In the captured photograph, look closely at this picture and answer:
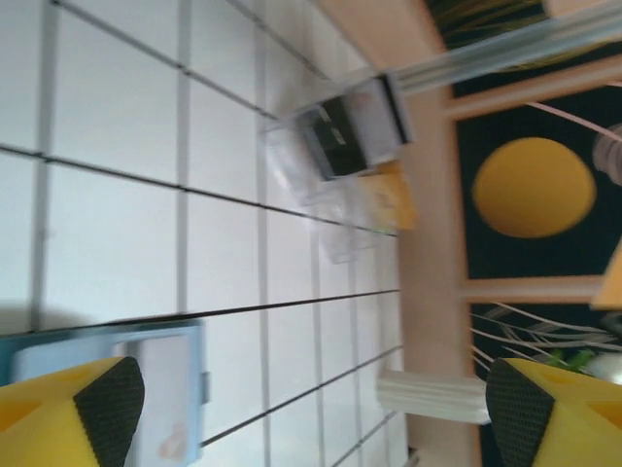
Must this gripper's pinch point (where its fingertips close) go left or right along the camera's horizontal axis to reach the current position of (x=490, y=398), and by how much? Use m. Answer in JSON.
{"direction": "right", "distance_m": 0.043}

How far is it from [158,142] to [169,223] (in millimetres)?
61

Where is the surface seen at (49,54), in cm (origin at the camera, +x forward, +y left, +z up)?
(22.6, 15.5, 10.7)

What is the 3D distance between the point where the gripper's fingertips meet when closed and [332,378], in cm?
41.3

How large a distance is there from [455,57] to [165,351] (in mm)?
724

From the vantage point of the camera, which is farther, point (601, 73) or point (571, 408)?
point (601, 73)

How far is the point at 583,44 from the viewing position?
63.9cm

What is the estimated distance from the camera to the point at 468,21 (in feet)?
2.084

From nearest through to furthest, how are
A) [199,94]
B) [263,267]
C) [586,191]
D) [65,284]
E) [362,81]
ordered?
[65,284] → [199,94] → [263,267] → [362,81] → [586,191]

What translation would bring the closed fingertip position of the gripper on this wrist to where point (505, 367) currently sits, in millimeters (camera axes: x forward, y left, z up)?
(-7, -43, 4)

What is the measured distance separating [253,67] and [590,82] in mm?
585

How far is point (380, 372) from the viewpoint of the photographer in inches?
23.86

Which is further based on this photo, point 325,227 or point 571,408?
point 325,227

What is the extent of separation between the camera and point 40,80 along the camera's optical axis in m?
0.221

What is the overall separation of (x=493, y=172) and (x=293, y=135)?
1.483 feet

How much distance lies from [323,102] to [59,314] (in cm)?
29.6

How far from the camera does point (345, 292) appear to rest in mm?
528

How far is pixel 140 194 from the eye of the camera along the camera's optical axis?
0.889 feet

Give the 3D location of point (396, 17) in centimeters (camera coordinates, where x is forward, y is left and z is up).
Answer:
(61.3, -14.0, 35.1)

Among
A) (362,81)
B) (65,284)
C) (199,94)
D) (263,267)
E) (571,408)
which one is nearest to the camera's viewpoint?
(571,408)

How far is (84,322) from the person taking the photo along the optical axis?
0.757 feet

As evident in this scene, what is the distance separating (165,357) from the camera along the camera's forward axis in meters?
0.261

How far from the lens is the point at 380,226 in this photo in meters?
0.506

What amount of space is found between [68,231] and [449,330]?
66.1cm

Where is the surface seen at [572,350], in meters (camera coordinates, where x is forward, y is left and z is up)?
(0.619, -0.429, -0.187)

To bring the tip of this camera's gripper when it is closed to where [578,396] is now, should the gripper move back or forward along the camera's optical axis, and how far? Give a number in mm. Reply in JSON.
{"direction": "back", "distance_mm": 23}

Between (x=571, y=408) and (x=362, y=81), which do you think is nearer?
(x=571, y=408)
